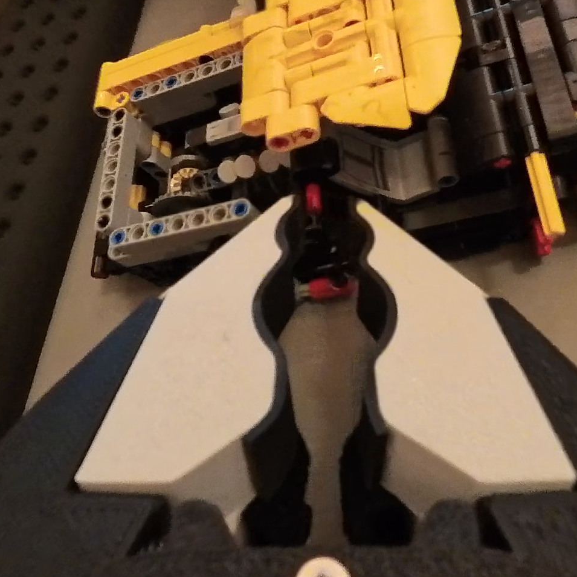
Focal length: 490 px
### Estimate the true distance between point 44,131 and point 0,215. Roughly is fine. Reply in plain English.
approx 2 inches

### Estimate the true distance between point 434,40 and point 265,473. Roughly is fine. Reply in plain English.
approx 4 inches

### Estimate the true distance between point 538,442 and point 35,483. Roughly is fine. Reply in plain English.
approx 3 inches

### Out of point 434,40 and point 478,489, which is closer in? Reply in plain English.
Closer: point 478,489

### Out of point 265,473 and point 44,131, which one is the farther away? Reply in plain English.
Point 44,131 is more distant.

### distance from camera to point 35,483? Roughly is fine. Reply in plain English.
It's about 3 inches away.

